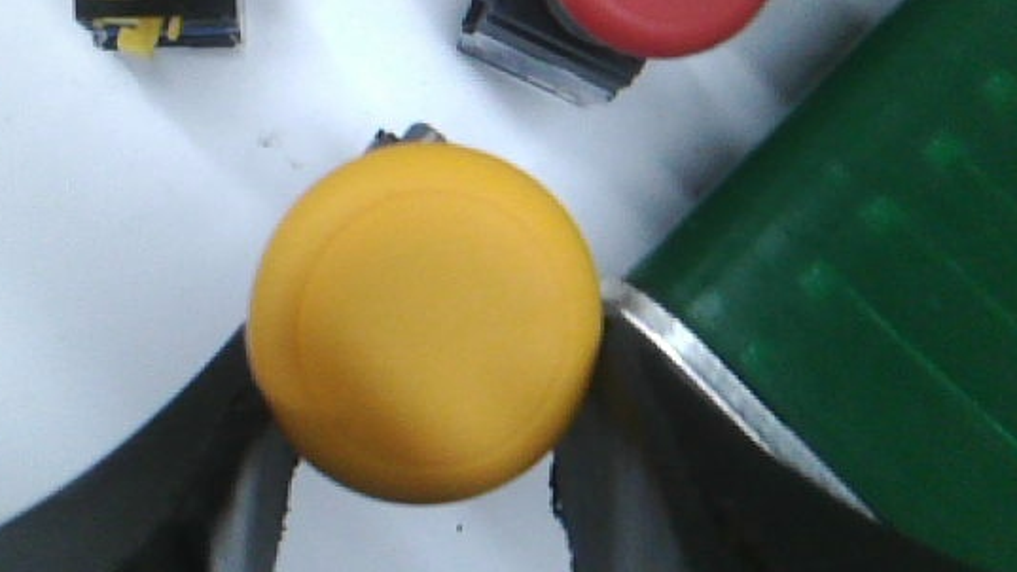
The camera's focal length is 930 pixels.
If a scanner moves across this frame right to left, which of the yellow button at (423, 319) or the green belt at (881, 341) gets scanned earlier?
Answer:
the green belt
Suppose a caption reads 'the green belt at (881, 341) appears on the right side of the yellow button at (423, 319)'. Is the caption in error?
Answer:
no
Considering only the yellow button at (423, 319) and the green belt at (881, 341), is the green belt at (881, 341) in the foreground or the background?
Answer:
the background
